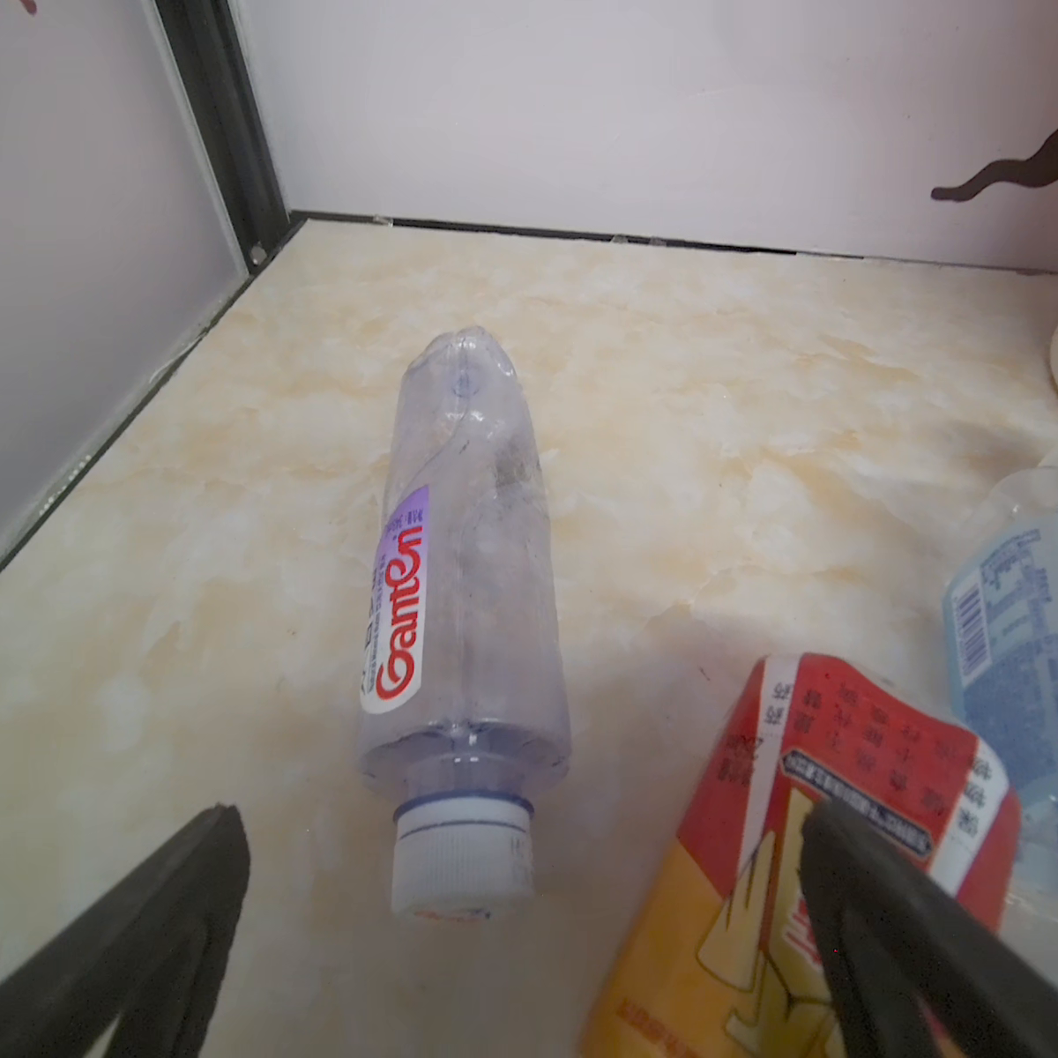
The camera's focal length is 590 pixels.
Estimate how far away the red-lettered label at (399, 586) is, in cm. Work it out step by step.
True span ~ 6.0 cm
Endpoints: (389, 710), (407, 496)
Span in pixels = sqrt((407 - 389)**2 + (710 - 496)**2) = 215 px
Distance = focal length * true span / span in pixels = 590 * 6.0 / 215 = 16.5 cm
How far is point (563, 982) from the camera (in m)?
0.14
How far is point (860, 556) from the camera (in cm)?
22.4
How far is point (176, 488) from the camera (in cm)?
24.9
